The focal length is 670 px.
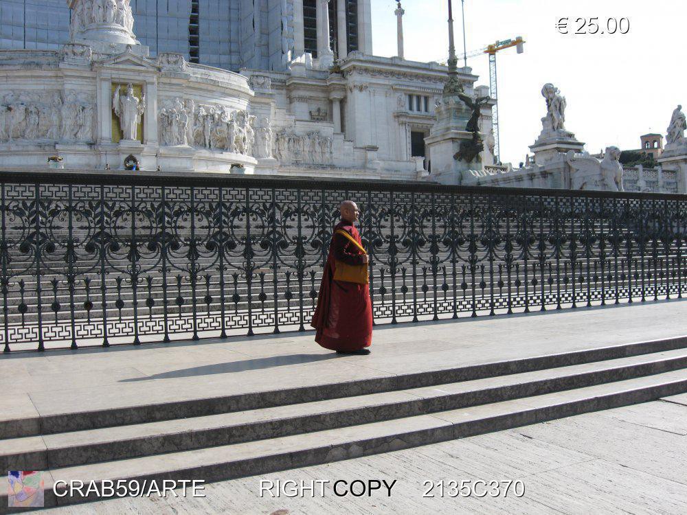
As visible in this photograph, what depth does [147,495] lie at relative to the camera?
4.21 m

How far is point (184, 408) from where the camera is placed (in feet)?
16.8

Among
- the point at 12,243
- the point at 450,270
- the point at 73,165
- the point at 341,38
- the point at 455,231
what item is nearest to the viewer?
the point at 12,243

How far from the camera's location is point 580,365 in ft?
22.7

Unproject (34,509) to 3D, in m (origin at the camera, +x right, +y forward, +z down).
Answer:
(-1.87, 4.04, 1.53)

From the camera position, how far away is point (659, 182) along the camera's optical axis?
27234mm

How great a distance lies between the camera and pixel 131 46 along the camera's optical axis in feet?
109

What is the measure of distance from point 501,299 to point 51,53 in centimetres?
2885

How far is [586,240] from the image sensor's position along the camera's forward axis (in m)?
12.2

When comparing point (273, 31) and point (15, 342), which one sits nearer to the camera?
point (15, 342)

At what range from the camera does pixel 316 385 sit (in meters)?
5.60

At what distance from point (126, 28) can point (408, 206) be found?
32.7 meters

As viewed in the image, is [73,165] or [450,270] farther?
[73,165]

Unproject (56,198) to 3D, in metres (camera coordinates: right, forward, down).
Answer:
(-3.60, 8.37, -0.74)

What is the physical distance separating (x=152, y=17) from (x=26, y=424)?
217ft

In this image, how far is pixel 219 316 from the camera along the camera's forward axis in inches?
404

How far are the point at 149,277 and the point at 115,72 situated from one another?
88.2ft

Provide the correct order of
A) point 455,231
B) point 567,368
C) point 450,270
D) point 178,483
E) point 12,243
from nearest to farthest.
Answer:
point 178,483 → point 567,368 → point 12,243 → point 455,231 → point 450,270

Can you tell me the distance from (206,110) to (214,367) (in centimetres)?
3015

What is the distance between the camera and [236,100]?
36781 millimetres

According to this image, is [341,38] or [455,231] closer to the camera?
[455,231]

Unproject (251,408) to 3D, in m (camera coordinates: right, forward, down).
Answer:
(-0.73, 5.33, 1.21)

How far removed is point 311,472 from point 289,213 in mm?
5235
